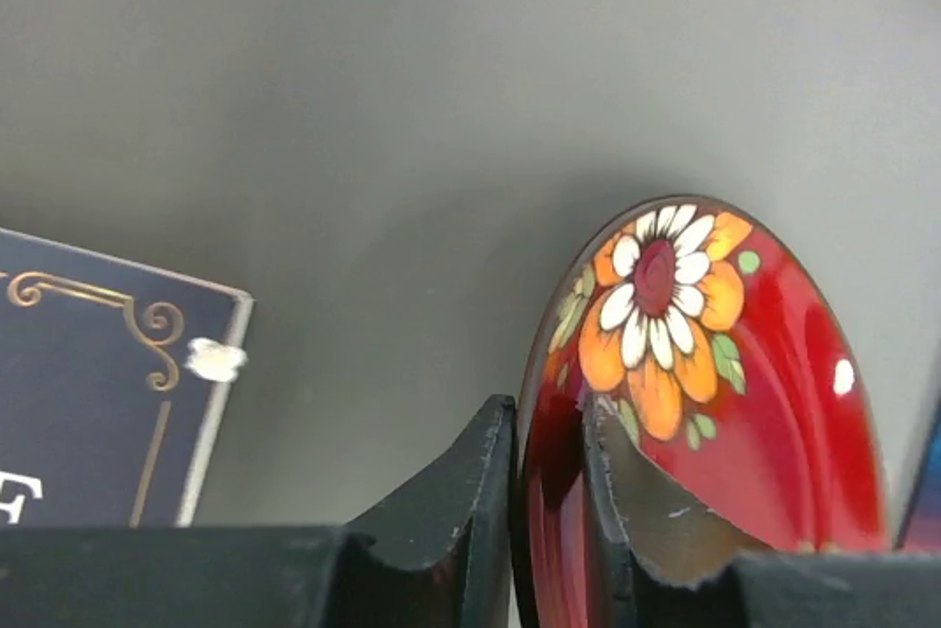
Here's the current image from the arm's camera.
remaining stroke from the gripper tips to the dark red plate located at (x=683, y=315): 3.6 cm
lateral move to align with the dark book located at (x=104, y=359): left by 8.5 cm
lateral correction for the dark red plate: right by 3.5 cm
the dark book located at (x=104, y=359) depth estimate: 13.0 cm
